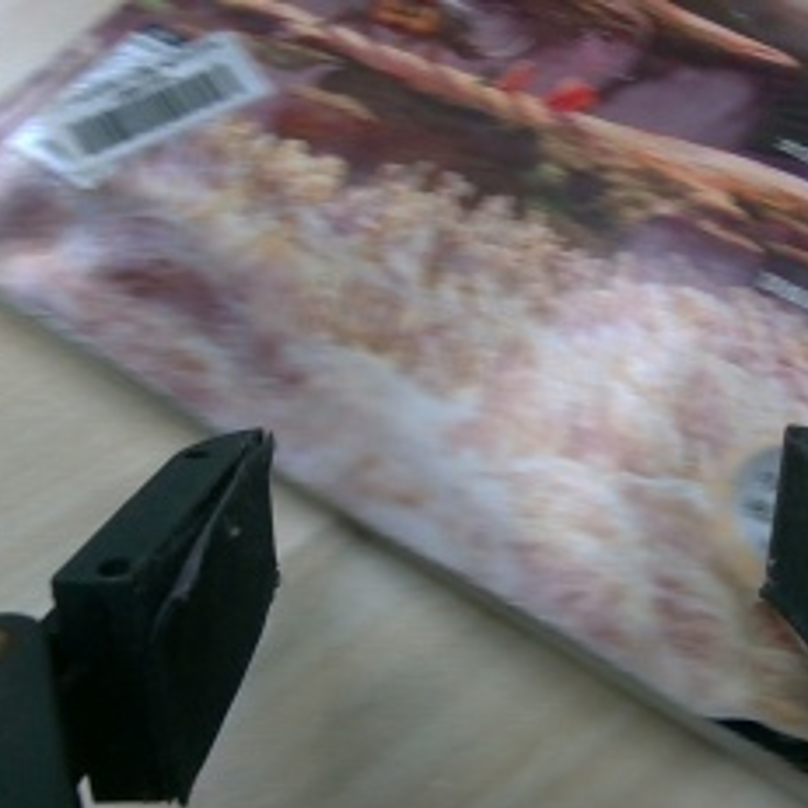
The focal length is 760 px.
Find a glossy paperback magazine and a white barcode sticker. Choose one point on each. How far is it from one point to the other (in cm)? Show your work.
Glossy paperback magazine: pixel (519, 246), depth ≈ 14.0 cm
White barcode sticker: pixel (162, 85), depth ≈ 15.7 cm
Gap in the image plane ≈ 8.2 cm
Depth gap = 15.7 - 14.0 = 1.7 cm
Total distance = sqrt(gap in the image plane^2 + depth gap^2) = sqrt(8.2^2 + 1.7^2) = 8.4 cm
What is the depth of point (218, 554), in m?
0.077
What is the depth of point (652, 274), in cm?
13.7
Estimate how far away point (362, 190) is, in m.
0.147
